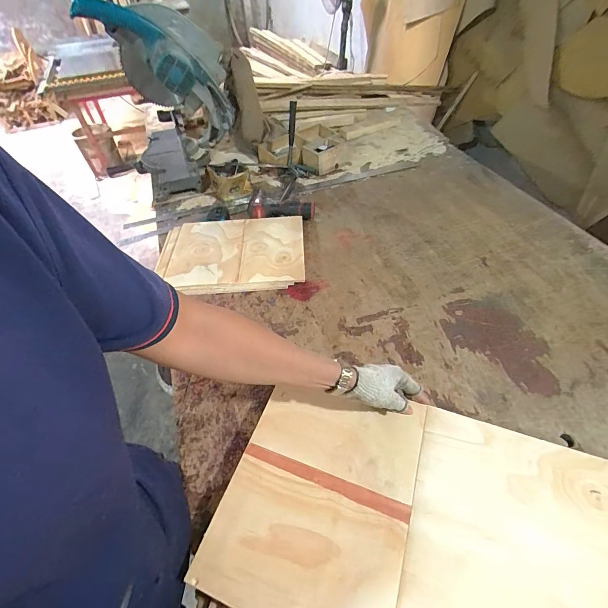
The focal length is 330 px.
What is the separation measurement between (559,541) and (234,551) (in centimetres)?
42.5

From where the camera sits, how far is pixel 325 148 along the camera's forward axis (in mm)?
1092

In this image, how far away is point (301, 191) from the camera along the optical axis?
3.557 feet

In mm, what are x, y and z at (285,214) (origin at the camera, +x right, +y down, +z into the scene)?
(-53, -258, 961)

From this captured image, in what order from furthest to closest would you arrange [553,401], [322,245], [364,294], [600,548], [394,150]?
[394,150] → [322,245] → [364,294] → [553,401] → [600,548]

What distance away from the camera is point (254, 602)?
1.374ft

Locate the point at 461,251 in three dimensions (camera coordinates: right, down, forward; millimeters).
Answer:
(389, -131, 828)

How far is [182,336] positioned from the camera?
1.236 ft

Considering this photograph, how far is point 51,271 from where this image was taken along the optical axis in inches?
8.90

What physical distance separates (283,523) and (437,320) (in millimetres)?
481

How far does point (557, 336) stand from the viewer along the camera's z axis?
661 mm

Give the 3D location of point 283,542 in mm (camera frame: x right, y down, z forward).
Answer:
(-28, 326, 456)

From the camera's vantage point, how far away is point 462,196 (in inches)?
37.32

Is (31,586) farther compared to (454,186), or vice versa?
(454,186)

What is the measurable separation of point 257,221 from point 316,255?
20.8 centimetres

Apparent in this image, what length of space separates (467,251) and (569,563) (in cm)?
61.5

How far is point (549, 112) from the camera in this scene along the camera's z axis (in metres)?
1.159

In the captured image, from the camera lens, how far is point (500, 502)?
0.466 metres

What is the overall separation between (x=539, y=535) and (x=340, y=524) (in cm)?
26.0

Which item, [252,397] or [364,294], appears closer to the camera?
[252,397]

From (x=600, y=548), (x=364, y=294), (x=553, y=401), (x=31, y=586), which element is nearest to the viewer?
(x=31, y=586)

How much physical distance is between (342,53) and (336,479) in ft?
8.620

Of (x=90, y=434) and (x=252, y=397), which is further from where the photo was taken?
(x=252, y=397)
